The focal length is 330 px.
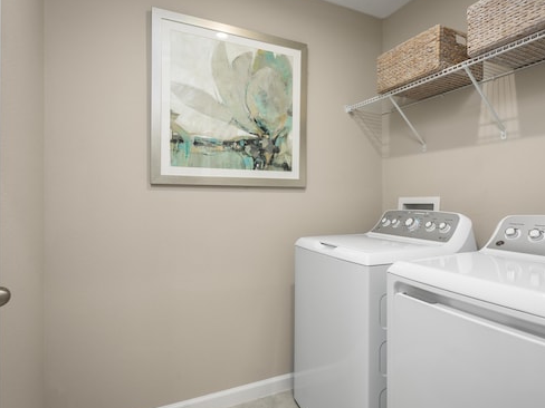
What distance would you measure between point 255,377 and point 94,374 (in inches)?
32.5

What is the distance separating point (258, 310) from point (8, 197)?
4.27ft

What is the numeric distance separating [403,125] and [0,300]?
2.10 m

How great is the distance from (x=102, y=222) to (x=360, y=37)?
6.36 feet

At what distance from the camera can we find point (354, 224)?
220 cm

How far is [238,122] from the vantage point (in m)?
1.88

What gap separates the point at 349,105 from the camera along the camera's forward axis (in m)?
2.18

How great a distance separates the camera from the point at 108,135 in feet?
5.43

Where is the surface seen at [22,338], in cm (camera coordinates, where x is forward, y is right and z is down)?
(122, -85, 46)

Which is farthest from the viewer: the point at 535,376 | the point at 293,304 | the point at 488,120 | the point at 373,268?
the point at 293,304

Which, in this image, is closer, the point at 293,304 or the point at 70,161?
the point at 70,161

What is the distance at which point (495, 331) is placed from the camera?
768 mm

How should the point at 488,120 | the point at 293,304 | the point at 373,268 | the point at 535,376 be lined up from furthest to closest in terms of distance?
the point at 293,304
the point at 488,120
the point at 373,268
the point at 535,376

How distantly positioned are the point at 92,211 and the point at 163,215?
0.31 m

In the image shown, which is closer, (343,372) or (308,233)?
(343,372)

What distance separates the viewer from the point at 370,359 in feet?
4.07

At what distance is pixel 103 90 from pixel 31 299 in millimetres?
948

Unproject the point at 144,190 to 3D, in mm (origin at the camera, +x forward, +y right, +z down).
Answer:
(1718, -627, -68)

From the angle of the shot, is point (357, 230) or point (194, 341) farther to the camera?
point (357, 230)

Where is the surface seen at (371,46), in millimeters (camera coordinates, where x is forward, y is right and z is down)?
(2263, 688, -1091)

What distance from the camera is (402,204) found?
2.07m

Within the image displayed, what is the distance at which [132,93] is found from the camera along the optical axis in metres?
1.69

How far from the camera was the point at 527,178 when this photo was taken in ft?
4.62
